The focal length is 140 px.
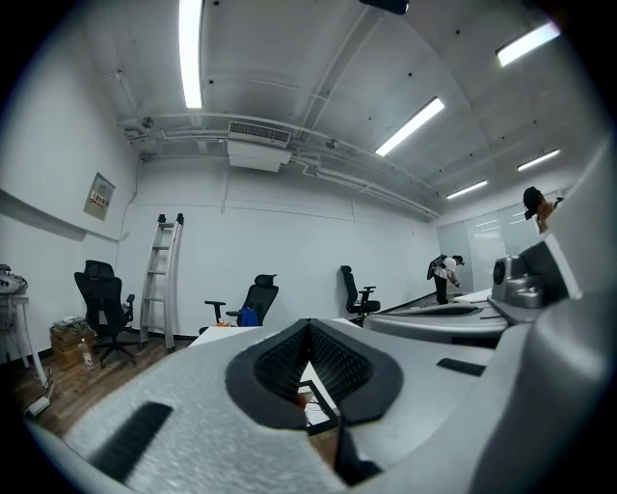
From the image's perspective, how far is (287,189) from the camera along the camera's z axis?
275.4 cm

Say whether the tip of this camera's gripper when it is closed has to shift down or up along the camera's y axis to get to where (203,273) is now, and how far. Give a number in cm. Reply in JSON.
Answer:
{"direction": "down", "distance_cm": 35.3}

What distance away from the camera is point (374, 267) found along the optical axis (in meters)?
3.18

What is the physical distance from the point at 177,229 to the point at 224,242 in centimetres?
76.0

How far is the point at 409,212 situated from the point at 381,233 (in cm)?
186.7

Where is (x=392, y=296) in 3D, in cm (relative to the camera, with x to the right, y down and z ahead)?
(215.5, 124.7, 325.5)

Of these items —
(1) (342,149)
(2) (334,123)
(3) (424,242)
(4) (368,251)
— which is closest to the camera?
(2) (334,123)

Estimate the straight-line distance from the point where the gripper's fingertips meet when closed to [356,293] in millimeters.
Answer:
2758

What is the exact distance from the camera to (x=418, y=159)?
2.93m

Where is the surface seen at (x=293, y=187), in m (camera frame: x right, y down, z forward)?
(-0.272, -1.201, 2.810)

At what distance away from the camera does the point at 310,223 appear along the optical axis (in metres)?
2.80

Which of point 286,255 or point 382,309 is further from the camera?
point 382,309

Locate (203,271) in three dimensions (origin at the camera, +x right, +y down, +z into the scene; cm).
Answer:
(-158.6, 37.7, 195.9)

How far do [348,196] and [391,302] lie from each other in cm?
282.9

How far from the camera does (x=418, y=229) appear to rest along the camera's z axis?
4.29m

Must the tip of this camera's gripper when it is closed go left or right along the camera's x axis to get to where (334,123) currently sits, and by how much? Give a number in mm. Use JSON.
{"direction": "right", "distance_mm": 494}

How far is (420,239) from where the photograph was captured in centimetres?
423.0

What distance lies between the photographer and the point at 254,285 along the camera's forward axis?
6.141 feet

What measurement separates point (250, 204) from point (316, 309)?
87.70 inches

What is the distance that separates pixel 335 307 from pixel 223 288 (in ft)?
6.64

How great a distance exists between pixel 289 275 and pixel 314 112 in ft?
9.25

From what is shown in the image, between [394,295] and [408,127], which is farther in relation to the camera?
[394,295]

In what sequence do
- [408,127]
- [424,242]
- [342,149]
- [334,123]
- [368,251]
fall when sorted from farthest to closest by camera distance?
[424,242] > [368,251] > [342,149] > [334,123] > [408,127]

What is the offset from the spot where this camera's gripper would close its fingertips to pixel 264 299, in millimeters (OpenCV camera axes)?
(-496, 552, 1482)

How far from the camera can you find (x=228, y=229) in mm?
2220

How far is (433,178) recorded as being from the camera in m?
3.60

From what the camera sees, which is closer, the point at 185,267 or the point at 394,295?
the point at 185,267
